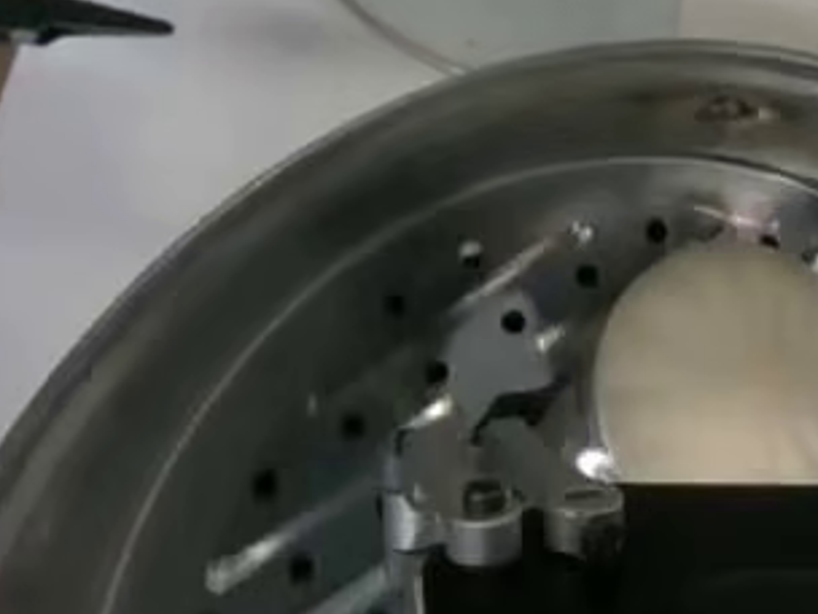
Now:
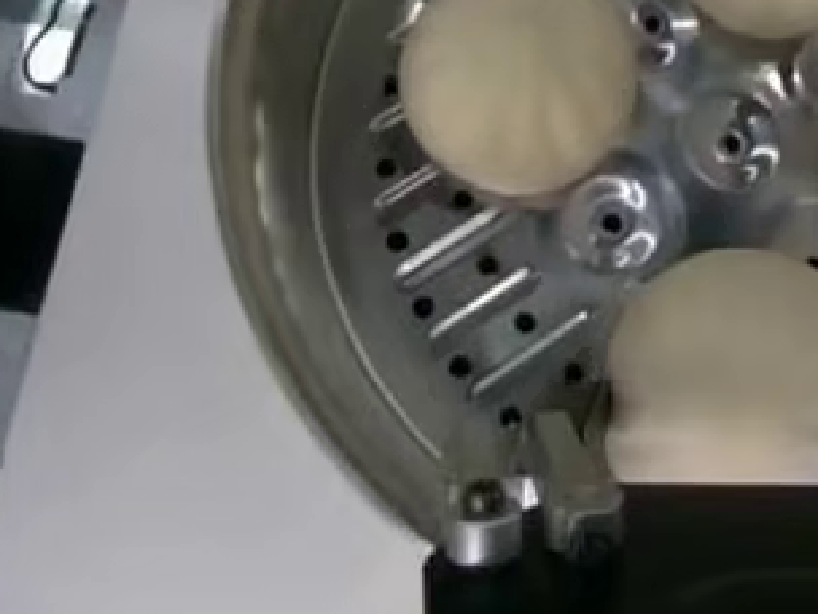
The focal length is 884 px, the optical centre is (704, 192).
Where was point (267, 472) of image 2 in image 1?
out of view
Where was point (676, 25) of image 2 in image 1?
hidden
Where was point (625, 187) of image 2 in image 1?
out of view
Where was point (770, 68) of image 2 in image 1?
hidden
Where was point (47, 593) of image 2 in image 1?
out of view
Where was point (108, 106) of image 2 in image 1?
out of view
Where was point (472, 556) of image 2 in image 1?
on the gripper
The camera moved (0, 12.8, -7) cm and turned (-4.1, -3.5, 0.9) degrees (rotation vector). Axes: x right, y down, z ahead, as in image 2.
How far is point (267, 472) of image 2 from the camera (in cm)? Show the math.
Same point in image 1: out of view, so can't triangulate
Depth by eye ≈ 40.4 cm
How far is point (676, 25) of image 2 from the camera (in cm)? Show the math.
Same point in image 1: hidden, so can't triangulate
Depth by eye ≈ 31.4 cm
